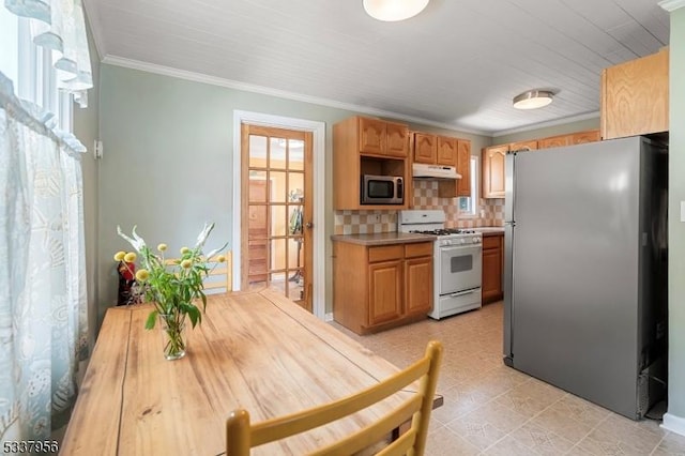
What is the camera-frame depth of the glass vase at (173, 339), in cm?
108.9
